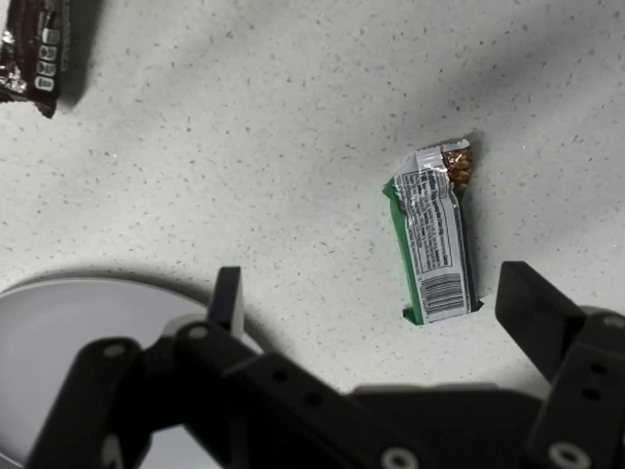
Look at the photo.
Of the green-wrapped bar seen at 436,241 and the surface at 284,385, which sits deeper in the scene? the green-wrapped bar seen at 436,241
please estimate depth for the gray plate seen at 55,339 34.8 centimeters
Please report the distance between the lens and the surface at 453,369. 39.8 centimeters
camera to the surface at 522,321 longer than camera to the surface at 443,406? yes
Which is more close to camera, the surface at 109,39 or the surface at 561,167? the surface at 109,39
What's the camera depth reading for the surface at 99,30? 23.3 centimeters
